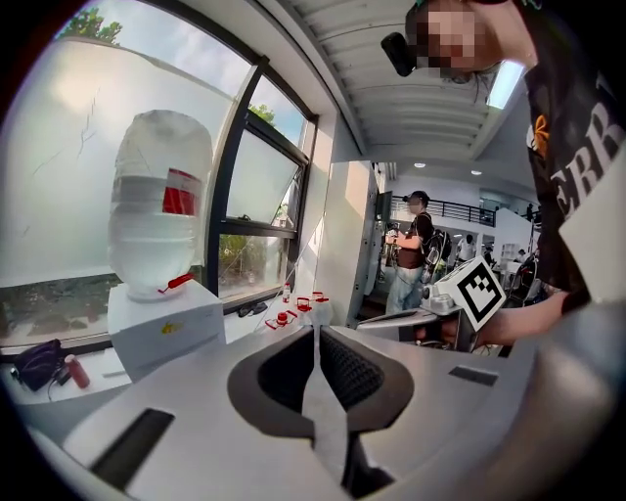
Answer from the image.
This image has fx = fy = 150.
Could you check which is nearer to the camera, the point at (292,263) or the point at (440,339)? The point at (440,339)
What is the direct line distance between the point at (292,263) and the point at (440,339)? 1.60 m
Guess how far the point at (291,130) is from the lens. 1.36 m
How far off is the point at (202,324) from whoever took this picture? 0.32 m
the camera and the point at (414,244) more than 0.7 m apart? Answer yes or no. Yes
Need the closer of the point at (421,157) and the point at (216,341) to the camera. The point at (216,341)
